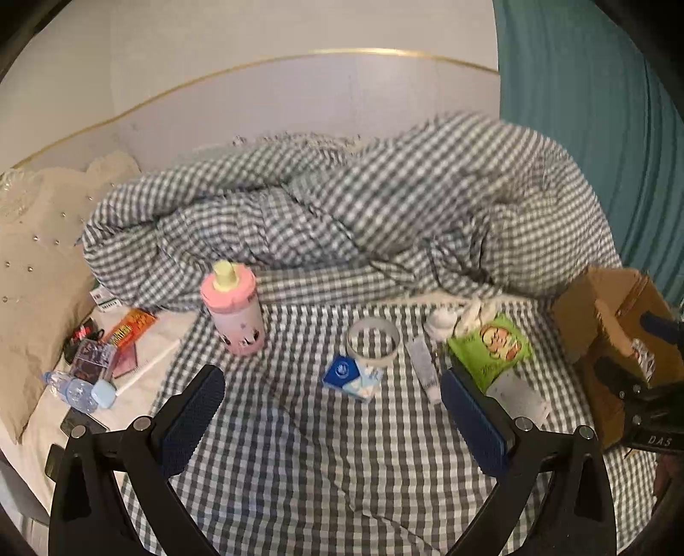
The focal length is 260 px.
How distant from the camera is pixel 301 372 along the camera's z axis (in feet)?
1.27

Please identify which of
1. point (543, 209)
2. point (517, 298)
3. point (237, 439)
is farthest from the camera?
point (517, 298)

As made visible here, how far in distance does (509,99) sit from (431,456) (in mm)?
1519

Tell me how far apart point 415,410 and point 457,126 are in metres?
0.43

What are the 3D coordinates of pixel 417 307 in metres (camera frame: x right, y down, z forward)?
(0.154, 0.026, 0.462)

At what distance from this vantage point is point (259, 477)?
26.3 centimetres

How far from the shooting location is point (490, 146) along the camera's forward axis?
0.32m

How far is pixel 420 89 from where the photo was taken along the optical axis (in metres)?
0.87

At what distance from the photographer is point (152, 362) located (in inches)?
15.89

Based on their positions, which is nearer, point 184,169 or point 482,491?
point 482,491

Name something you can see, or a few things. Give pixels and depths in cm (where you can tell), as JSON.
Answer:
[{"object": "green wipes pack", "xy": [492, 349], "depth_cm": 34.8}, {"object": "tape roll", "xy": [373, 342], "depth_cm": 42.2}, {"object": "white tube", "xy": [423, 370], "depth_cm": 36.2}, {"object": "small water bottle", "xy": [75, 389]}, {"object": "white flat plate", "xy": [520, 398], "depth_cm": 28.7}, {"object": "blue tissue pack", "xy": [352, 377], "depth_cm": 35.5}]

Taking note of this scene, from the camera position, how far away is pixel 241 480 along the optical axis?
0.844 ft

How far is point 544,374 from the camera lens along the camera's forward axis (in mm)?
322

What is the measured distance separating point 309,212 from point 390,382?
292 mm

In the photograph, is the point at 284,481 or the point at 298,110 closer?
the point at 284,481

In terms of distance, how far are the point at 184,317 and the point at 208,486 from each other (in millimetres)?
352

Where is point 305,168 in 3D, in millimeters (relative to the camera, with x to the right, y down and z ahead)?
(-57, -262, 510)

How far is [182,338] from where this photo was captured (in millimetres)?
448
